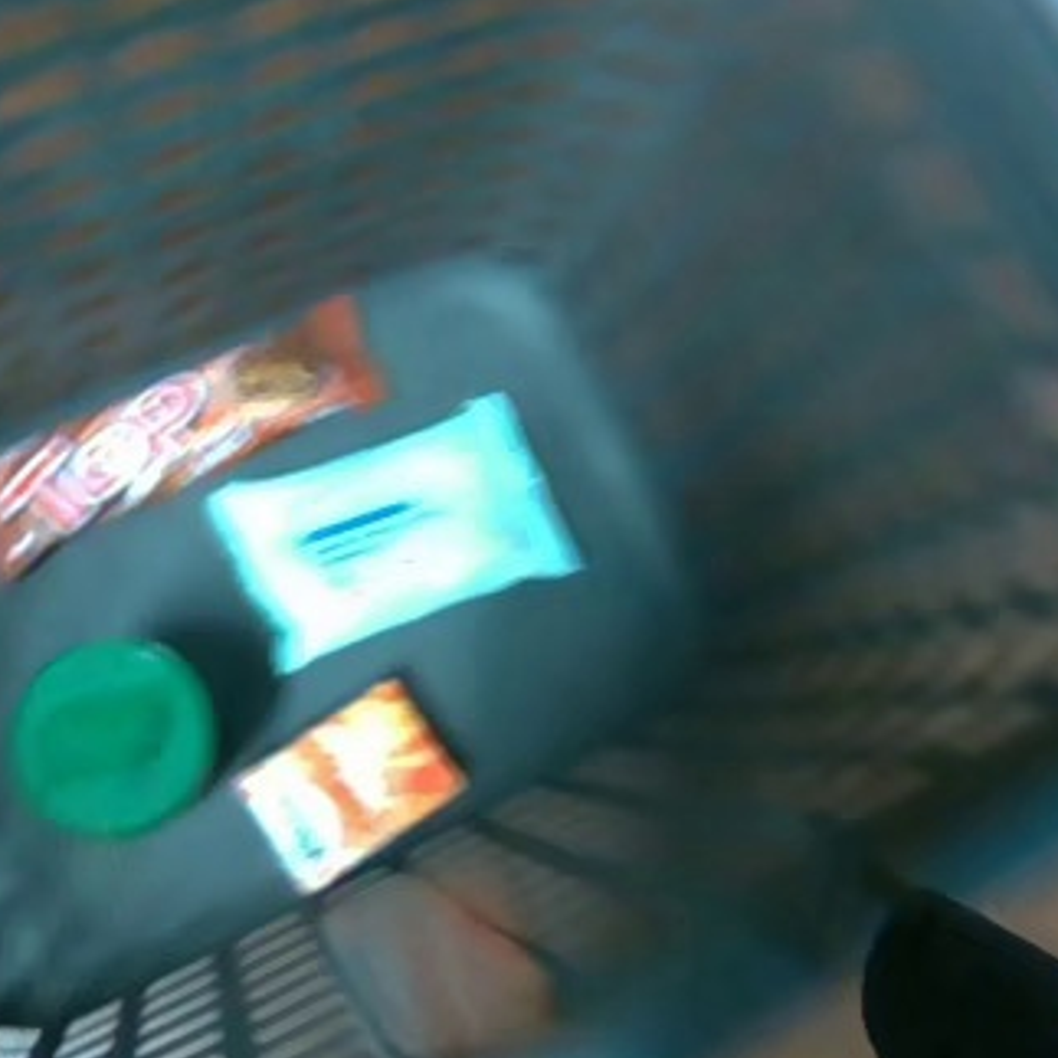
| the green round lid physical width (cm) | 6.7 |
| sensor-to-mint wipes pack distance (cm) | 45.6 |
